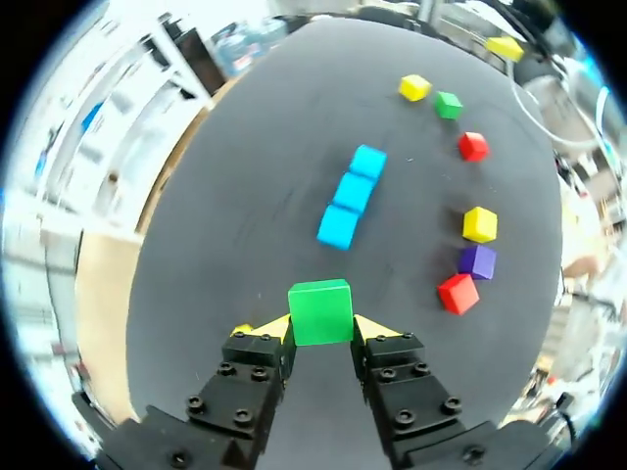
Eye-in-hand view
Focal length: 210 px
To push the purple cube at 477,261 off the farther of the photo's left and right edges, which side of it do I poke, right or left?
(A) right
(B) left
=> A
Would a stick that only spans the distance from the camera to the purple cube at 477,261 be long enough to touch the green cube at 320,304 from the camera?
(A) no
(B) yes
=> B
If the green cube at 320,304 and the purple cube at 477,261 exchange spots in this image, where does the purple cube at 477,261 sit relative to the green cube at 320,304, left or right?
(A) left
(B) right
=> A
